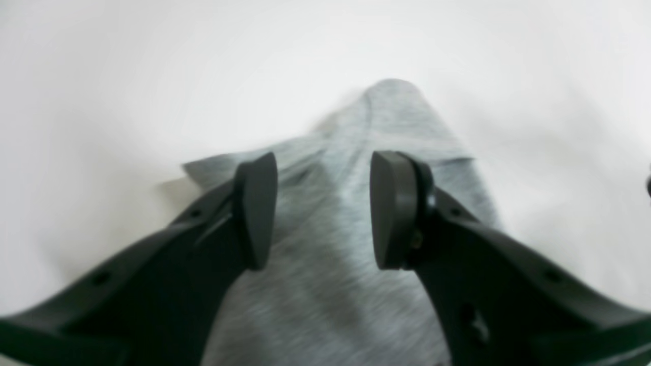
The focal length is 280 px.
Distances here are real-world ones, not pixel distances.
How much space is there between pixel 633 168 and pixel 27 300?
455 millimetres

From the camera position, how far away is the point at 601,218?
0.192 meters

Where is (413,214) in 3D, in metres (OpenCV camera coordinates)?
(0.025, 0.009, 0.083)

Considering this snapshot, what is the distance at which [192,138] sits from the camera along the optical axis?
0.230 metres

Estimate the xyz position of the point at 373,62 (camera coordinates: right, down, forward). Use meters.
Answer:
(0.037, -0.110, 0.245)

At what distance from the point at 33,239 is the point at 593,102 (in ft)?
1.502

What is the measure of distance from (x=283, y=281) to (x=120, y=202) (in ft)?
0.478

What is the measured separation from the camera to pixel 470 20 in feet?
0.837

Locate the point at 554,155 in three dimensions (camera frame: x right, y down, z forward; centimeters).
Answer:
(17.2, -2.3, 21.1)

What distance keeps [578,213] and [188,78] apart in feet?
1.091

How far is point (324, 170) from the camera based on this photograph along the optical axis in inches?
8.16

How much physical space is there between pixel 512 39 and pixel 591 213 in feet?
0.532

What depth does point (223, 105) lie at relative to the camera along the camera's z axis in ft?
0.784

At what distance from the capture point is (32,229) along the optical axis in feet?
0.692

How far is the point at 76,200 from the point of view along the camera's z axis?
0.714 ft

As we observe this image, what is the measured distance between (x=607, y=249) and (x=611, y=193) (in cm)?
4.2

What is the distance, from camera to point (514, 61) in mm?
239

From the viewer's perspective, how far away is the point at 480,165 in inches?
8.35
